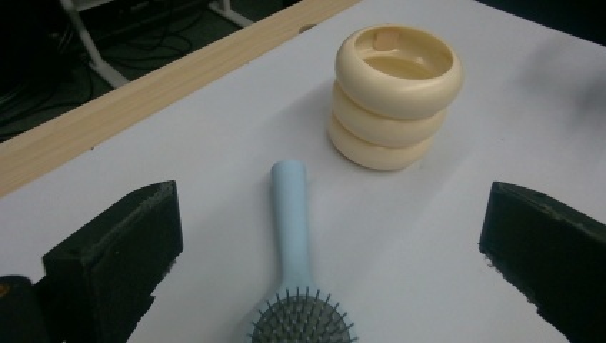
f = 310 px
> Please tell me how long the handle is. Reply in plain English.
102mm, roughly.
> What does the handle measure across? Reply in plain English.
Best guess: 24mm.
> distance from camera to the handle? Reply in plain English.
It's roughly 263mm from the lens.
